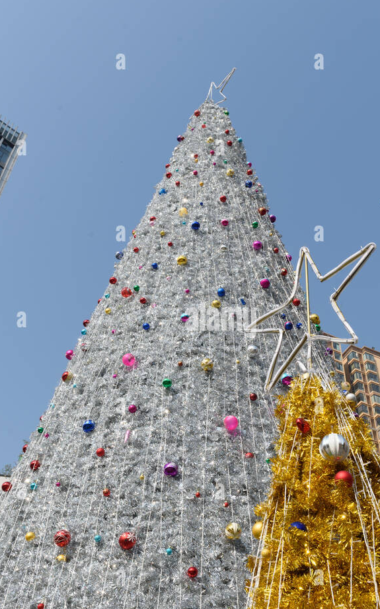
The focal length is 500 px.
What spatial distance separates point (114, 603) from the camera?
354 centimetres

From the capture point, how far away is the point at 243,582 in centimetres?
365

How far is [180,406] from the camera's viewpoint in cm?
480

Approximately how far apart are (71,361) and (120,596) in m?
2.90

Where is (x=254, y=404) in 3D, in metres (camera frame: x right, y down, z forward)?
(0.64, 1.00, 4.93)

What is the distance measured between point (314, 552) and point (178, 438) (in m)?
2.20

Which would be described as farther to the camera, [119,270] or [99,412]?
[119,270]

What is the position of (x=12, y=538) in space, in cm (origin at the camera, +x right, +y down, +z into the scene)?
(-155, 205, 432)

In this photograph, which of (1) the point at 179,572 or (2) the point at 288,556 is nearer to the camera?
(2) the point at 288,556

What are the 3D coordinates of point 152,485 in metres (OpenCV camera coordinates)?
(-0.32, 1.55, 4.21)

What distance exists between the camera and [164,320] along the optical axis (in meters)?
5.64

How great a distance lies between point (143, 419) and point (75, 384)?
114 cm

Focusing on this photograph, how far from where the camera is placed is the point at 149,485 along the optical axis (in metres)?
4.21

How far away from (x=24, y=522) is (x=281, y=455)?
2.65 meters

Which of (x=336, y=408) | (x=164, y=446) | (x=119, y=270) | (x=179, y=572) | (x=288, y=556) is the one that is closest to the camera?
(x=288, y=556)

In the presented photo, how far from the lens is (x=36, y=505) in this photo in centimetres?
446

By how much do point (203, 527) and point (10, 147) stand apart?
177ft

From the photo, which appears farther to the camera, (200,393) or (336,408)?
(200,393)

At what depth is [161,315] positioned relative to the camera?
570cm

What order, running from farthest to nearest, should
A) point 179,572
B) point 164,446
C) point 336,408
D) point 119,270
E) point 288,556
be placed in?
point 119,270 → point 164,446 → point 179,572 → point 336,408 → point 288,556

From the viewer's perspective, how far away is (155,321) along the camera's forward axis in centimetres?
565

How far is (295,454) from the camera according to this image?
9.65 feet

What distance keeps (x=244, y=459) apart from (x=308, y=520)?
182cm
